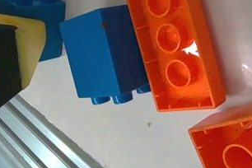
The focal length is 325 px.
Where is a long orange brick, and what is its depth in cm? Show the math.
Pixel: (174, 34)
Opposite edges: (139, 46), (208, 26)
Apparent size = √((208 - 139)² + (46 - 26)²) = 72 px
Real size ≈ 3.2 cm
Distance = focal length × real size / apparent size = 325 × 3.2 / 72 = 14.4 cm
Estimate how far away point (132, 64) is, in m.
0.147
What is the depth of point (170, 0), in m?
0.133
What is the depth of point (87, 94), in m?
0.155
